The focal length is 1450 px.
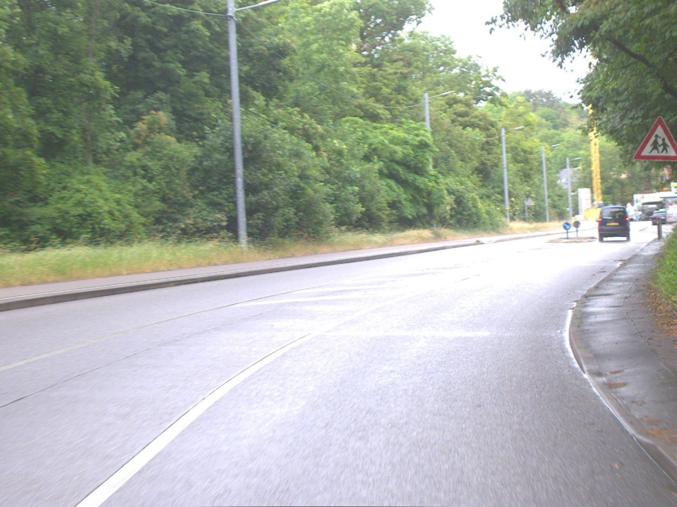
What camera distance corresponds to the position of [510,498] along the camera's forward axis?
331 inches

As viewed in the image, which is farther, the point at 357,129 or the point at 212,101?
the point at 357,129

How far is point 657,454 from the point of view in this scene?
9894 millimetres

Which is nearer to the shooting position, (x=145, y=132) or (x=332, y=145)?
(x=145, y=132)

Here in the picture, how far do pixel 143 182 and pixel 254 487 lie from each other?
38.3m

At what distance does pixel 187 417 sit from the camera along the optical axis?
11.4 metres

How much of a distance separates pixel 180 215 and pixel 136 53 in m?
5.59

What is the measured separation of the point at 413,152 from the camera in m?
77.9

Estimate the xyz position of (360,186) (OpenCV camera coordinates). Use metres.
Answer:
(1.04, -3.07, 67.39)

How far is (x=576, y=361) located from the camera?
16.2 m

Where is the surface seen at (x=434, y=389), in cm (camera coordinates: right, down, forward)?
(90, 127, 1362)

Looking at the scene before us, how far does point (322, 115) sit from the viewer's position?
67.5 metres

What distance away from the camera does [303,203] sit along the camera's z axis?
187ft

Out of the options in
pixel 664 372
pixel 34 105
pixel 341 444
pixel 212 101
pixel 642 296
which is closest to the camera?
pixel 341 444

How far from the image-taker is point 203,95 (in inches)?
2113

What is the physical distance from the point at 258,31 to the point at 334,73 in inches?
552

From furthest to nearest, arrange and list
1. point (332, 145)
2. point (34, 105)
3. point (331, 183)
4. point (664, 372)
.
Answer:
point (332, 145), point (331, 183), point (34, 105), point (664, 372)

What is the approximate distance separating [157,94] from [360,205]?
1770 centimetres

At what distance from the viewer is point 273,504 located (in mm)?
8149

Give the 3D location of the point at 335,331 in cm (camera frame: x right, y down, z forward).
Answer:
(-4, 106, 1985)

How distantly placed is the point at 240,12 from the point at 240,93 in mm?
3889

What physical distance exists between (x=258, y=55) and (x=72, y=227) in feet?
60.5
